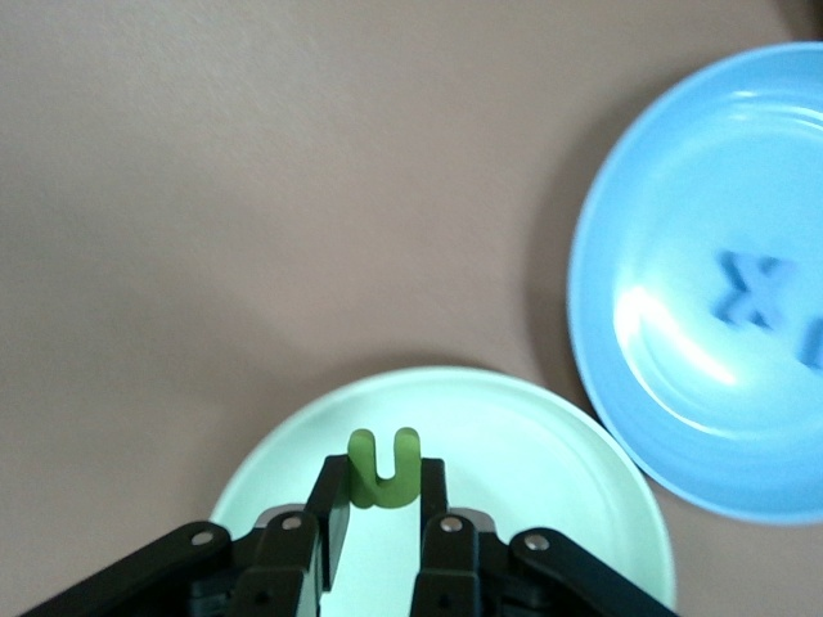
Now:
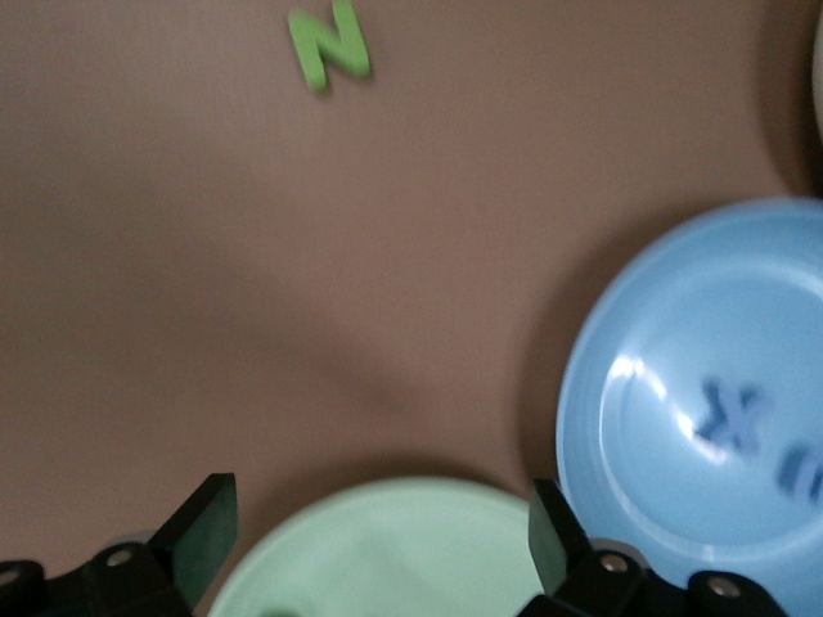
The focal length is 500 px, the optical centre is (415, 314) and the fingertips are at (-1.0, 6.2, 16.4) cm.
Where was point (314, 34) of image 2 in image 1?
out of view
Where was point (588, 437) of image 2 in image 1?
[604, 329]
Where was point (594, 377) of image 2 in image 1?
[603, 270]
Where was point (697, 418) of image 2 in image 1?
[715, 298]
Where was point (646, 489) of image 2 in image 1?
[666, 380]
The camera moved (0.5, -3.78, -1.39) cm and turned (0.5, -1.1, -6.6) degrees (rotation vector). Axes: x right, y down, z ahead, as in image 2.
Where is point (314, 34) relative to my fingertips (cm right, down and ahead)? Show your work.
In image 1: out of view, so can't triangulate
Depth ≈ 21.6 cm
Right of the camera = (x - centre x) · depth / focal length = (314 - 415) · 21.6 / 500 = -4.4 cm
Down from the camera = (y - centre y) · depth / focal length = (34 - 314) · 21.6 / 500 = -12.1 cm
From the fingertips = (right, down, depth) - fingertips = (-4.4, -12.1, 21.6) - (-1.0, 6.2, 16.4) = (-3.4, -18.3, 5.2) cm
Between the fingers? no
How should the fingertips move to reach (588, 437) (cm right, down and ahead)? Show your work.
In image 1: (604, 329)
Lens distortion: small
With the camera's turn undone = (604, 329) rotated by (-0.5, 1.1, 6.6) degrees = (612, 356)
Disparity in y = 356 - 437 = -81 px
Pixels from centre = 356 - 314 = 42 px
Depth = (focal length · move down - pixels from centre · move ahead) / disparity = (500 · (-3.78) - 42 · (-1.39)) / (-81) = (-1890 - (-58.38)) / (-81) = -1831.62 / (-81) = 22.6 cm
Right of the camera = (x - centre x) · depth / focal length = (588 - 415) · 22.6 / 500 = 7.8 cm
Down from the camera = (y - centre y) · depth / focal length = (437 - 314) · 22.6 / 500 = 5.6 cm
From the fingertips = (right, down, depth) - fingertips = (7.8, 5.6, 22.6) - (-1.0, 6.2, 16.4) = (8.8, -0.6, 6.2) cm
Between the fingers? no
